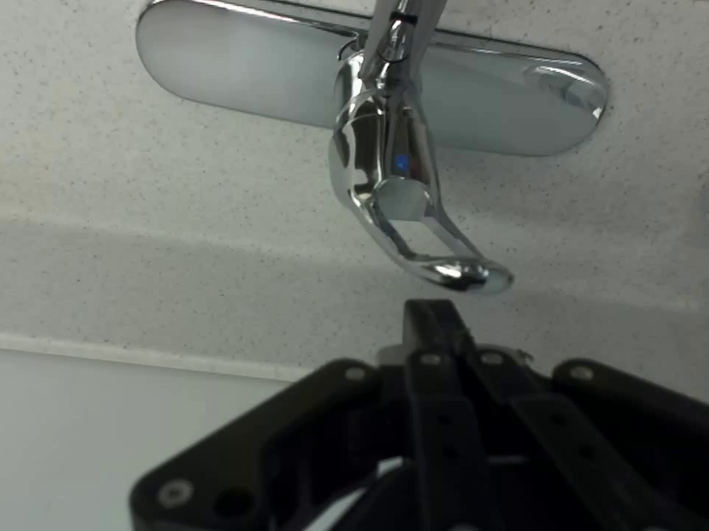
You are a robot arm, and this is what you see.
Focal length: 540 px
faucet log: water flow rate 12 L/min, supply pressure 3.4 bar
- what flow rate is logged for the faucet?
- 12 L/min
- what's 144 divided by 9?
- 16
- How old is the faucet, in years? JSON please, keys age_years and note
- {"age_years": null, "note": "can't tell the age from a photo"}
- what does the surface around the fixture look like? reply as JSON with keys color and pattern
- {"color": "off-white", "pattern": "speckled"}
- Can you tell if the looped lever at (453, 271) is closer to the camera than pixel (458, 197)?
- Yep.
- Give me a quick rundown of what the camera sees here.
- A shiny chrome faucet with an open loop handle and a long rounded base plate is mounted on a pale speckled surface. A black gripper with visible screws reaches in from the bottom of the frame, its tip pointing toward the handle. A smooth pale area shows at the lower left.
